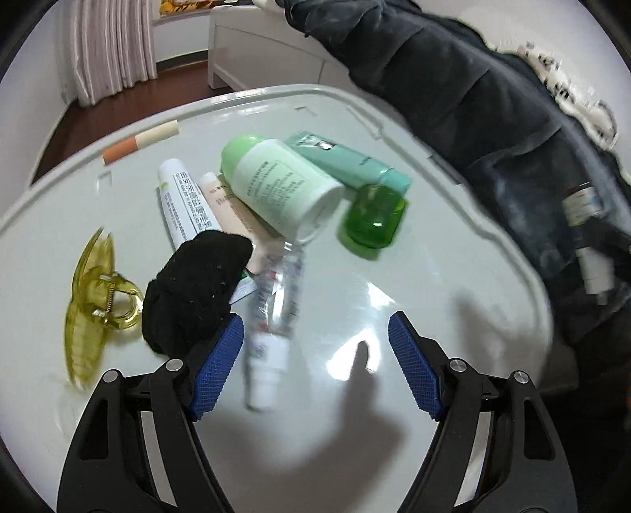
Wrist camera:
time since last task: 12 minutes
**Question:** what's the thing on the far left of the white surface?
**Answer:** it's a translucent yellow-green claw hair clip.

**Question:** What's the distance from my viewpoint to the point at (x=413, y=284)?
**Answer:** 15.8 centimeters

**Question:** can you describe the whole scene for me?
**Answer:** a black gripper with blue pads is reaching over a glossy white surface with a bunch of small bottles and tubes on it. there's also a hair clip, a dark piece of fabric and a two-tone stick lying around. some dark padded material hangs along the right side, and a pale curtain shows at the top left.

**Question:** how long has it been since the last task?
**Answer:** it's been 12 minutes.

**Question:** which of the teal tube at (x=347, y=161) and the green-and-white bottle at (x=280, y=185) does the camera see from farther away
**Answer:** the teal tube

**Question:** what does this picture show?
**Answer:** it shows a gripper held over a white tabletop scattered with toiletry-style bottles, tubes and a few other small items.

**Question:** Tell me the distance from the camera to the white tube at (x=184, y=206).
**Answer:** 13.7 centimeters

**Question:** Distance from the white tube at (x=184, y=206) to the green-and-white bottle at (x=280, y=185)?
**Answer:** 6.5 centimeters

